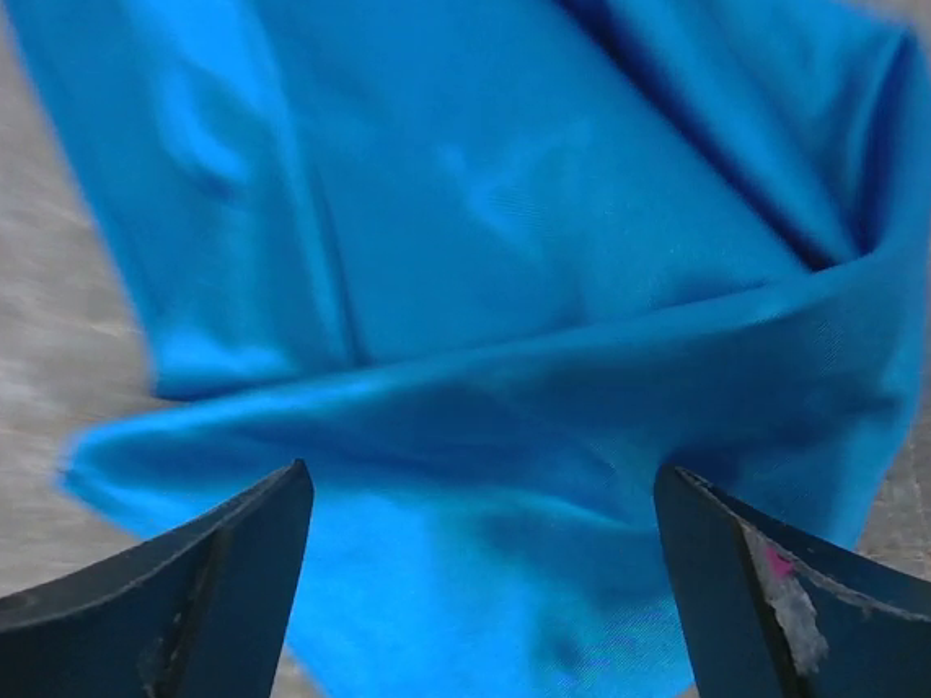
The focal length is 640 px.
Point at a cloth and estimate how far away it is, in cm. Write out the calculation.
Location: (489, 260)
Opposite edges: (157, 391), (917, 391)
Span in pixels = 917 - 157 = 760 px
Physical span ≈ 22.6 cm
Depth = focal length · physical span / span in pixels = 640 · 22.6 / 760 = 19.0 cm
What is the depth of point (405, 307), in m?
0.196
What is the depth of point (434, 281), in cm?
19.3
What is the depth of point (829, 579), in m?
0.082
